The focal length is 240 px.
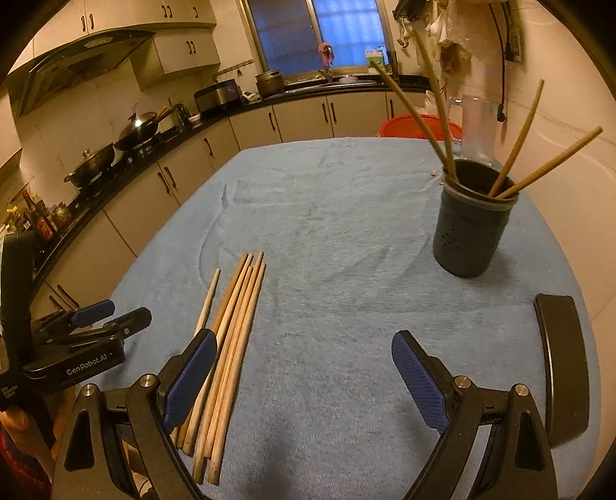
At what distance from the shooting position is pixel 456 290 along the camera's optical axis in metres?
0.199

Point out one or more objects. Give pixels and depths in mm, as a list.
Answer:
- blue cloth (347, 231): 290 mm
- dark round holder (472, 227): 166 mm

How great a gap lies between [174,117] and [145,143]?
617mm

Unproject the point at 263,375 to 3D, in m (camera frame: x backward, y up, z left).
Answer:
(-0.183, -0.093, 0.033)

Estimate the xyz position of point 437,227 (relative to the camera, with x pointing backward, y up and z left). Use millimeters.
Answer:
(-218, 40, -143)

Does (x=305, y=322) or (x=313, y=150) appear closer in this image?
(x=305, y=322)

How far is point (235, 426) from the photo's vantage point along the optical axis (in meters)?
0.153

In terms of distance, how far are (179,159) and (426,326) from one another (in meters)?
1.352

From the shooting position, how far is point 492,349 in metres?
0.148

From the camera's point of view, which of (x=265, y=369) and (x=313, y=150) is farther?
(x=313, y=150)

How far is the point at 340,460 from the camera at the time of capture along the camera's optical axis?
0.404ft

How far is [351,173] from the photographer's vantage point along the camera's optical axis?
0.396m

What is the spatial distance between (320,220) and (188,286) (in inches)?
7.72

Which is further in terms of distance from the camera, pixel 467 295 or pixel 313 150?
pixel 313 150

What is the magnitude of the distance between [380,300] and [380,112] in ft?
4.688

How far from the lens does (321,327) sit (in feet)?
0.678

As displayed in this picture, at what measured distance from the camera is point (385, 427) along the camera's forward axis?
0.442 feet

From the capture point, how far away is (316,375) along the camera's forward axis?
176mm
